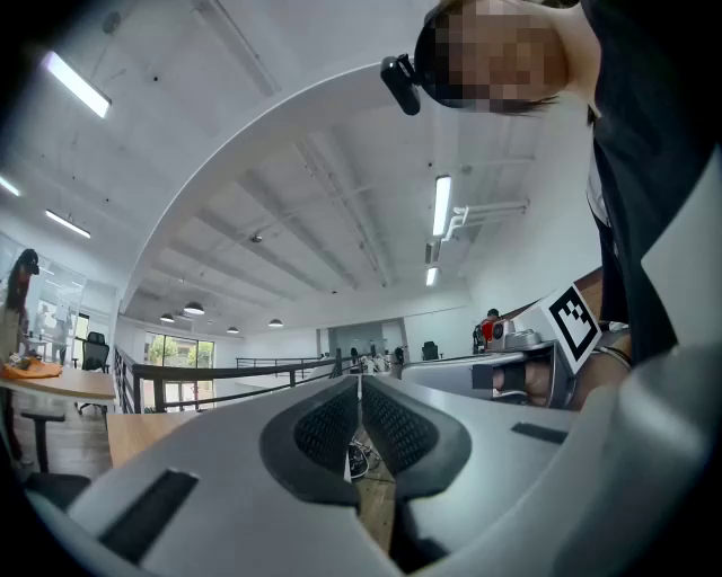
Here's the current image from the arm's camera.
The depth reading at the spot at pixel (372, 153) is 2.06 m.
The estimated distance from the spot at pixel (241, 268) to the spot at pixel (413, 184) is 5.48 m.
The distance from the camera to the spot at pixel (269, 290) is 6.28 m.
